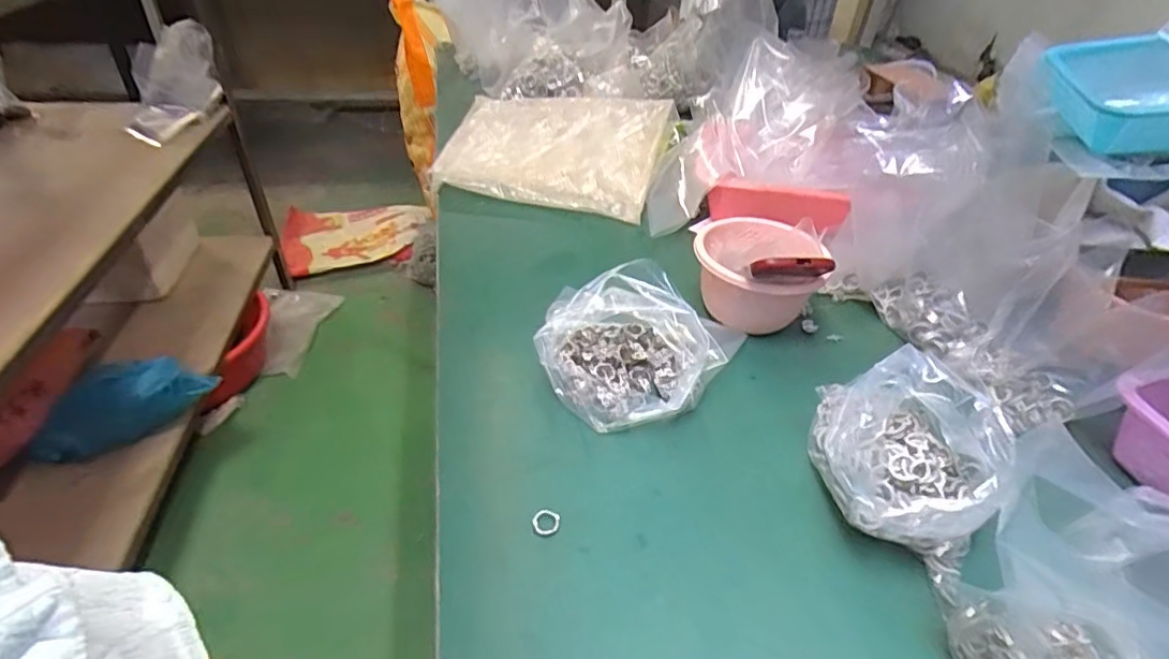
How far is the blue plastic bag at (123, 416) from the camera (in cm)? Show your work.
Edge pixels: (27, 450), (219, 377)
Actual size ≈ 38.1 cm
Size in pixels = √((219 − 27)² + (450 − 377)²) = 205 px
Focal length ≈ 600 px
Distance = focal length × actual size ÷ size in pixels = 600 × 38.1 ÷ 205 = 111.5 cm
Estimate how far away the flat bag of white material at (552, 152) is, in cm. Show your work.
Edge pixels: (448, 138), (658, 163)
Actual size ≈ 33.0 cm
Size in pixels = √((658 − 448)² + (163 − 138)²) = 211 px
Distance = focal length × actual size ÷ size in pixels = 600 × 33.0 ÷ 211 = 93.8 cm
